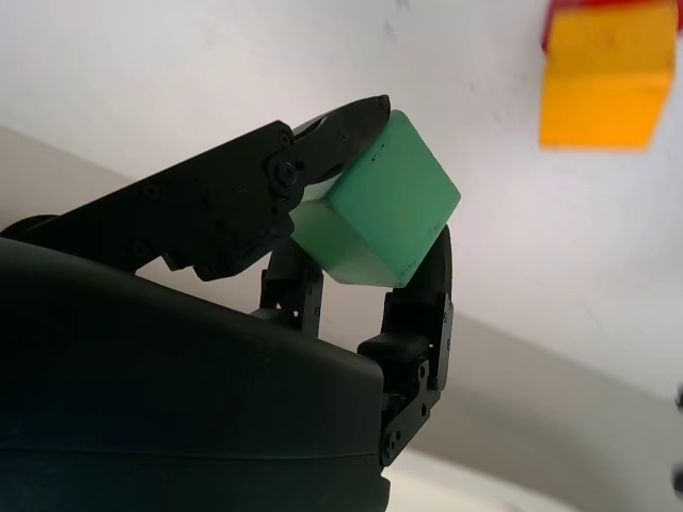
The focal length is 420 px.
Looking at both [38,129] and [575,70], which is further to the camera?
[38,129]

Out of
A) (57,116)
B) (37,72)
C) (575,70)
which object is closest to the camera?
(575,70)

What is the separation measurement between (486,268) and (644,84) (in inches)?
16.33

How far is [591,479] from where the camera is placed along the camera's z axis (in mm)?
1000

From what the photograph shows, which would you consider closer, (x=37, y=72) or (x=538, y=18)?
(x=538, y=18)

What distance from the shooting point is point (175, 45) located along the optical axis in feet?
1.217

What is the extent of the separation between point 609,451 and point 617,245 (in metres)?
0.829

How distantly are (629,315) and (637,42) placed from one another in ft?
1.630

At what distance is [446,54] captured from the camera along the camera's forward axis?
0.297 meters

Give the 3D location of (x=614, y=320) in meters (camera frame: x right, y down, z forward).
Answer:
(0.378, 0.090, 0.595)

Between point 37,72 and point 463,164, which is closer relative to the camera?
point 463,164

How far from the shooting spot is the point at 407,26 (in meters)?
0.286

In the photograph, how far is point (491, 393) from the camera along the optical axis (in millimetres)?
957

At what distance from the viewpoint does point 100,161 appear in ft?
2.095

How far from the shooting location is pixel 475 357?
0.936m

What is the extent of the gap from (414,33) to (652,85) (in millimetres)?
167

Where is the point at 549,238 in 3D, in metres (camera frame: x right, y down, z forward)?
(0.220, -0.022, 0.462)

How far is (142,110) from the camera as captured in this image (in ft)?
1.592

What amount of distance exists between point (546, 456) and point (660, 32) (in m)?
1.044

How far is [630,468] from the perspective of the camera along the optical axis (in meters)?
1.011

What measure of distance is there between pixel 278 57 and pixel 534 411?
3.111 ft

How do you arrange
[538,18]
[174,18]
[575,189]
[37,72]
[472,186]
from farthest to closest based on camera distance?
[37,72]
[472,186]
[575,189]
[174,18]
[538,18]

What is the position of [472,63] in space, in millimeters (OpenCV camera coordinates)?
(87, -138, 297)
